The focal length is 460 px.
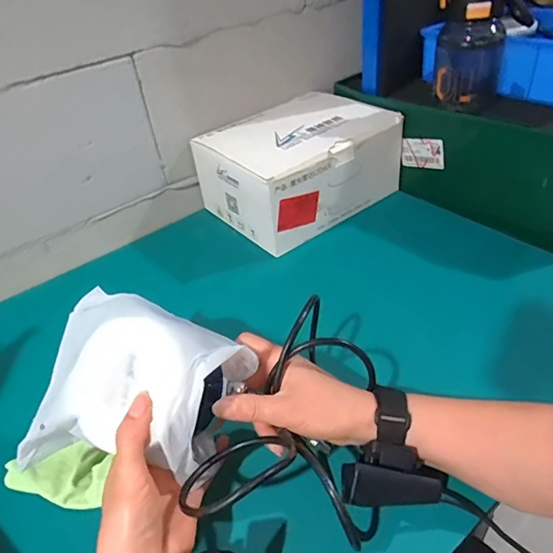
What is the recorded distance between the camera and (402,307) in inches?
25.25

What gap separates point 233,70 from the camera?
724 mm

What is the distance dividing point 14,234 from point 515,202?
69.8 centimetres

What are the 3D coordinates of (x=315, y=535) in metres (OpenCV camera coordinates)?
(0.031, 0.211, 0.377)

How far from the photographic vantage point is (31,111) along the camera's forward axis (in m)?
0.586

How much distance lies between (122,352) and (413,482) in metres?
0.238

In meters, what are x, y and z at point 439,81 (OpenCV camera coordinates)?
(0.235, -0.282, 0.671)

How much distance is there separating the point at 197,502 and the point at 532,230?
585 mm

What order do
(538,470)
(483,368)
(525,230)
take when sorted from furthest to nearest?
(525,230)
(483,368)
(538,470)

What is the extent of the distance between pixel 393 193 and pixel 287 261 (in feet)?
0.816

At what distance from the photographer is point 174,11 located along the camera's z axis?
64.0 centimetres

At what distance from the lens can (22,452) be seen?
1.186 feet

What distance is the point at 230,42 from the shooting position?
2.297 ft

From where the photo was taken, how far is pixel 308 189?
642 mm

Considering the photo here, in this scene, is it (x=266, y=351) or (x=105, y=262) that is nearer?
(x=266, y=351)

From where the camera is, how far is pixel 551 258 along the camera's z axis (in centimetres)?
59.6

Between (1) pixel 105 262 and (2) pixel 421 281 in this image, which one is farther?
(1) pixel 105 262

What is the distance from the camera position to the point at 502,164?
2.084 ft

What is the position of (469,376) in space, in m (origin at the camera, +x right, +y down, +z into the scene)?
(0.259, 0.134, 0.621)

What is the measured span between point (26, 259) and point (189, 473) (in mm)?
451

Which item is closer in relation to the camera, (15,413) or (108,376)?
(108,376)

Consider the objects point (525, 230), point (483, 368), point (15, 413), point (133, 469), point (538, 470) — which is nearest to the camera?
point (133, 469)

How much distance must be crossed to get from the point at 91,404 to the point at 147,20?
520 millimetres
